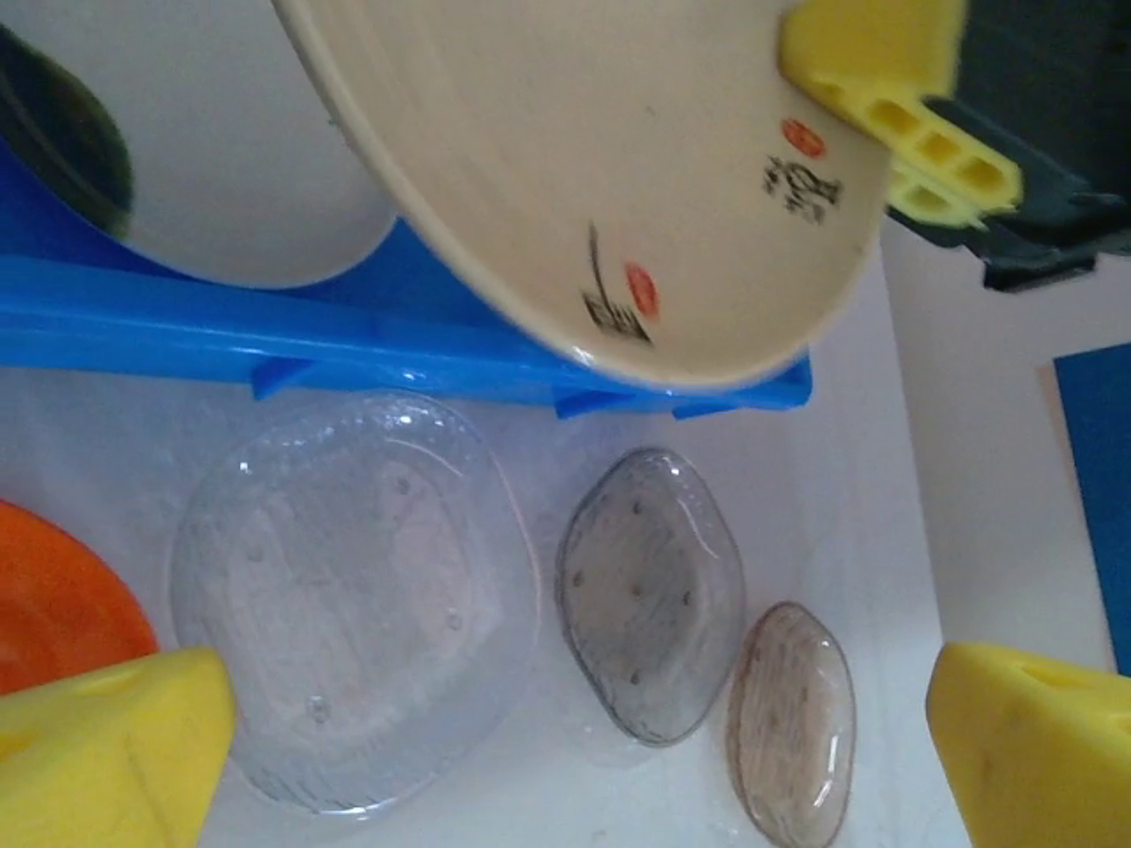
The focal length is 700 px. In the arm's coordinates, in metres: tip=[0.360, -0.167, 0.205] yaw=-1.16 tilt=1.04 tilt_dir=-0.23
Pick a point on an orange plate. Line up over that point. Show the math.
Orange plate: pixel (73, 619)
Where the gripper would land: (165, 664)
Offset right in the picture: about -0.029 m
Offset up in the picture: about 0.013 m
Picture right, in the arm's axes = (cos(yaw), sin(yaw)) = (cos(-1.16), sin(-1.16)) = (0.399, -0.917)
Picture up, in the arm's axes = (-sin(yaw), cos(yaw)) = (0.917, 0.399)
Move = offset right * picture right + offset up * picture up = -0.029 * (0.399, -0.917) + 0.013 * (0.917, 0.399) = (0.000, 0.032) m
Goal = tip + move = (0.360, -0.167) + (0.000, 0.032) = (0.360, -0.135) m
Length of the move = sqrt(0.000^2 + 0.032^2) = 0.032 m
Lined up to begin with (within 0.02 m)? 0.032 >= 0.02, so no
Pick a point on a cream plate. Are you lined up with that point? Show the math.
Cream plate: pixel (614, 166)
Where the gripper would land: (165, 664)
Offset right in the picture: about 0.013 m
Offset up in the picture: about 0.090 m
Picture right, in the arm's axes = (cos(yaw), sin(yaw)) = (cos(-1.16), sin(-1.16)) = (0.399, -0.917)
Picture up, in the arm's axes = (-sin(yaw), cos(yaw)) = (0.917, 0.399)
Move = offset right * picture right + offset up * picture up = 0.013 * (0.399, -0.917) + 0.090 * (0.917, 0.399) = (0.088, 0.024) m
Goal = tip + move = (0.360, -0.167) + (0.088, 0.024) = (0.448, -0.143) m
Length of the move = sqrt(0.088^2 + 0.024^2) = 0.091 m
Lined up (within 0.02 m)? 0.091 >= 0.02, so no
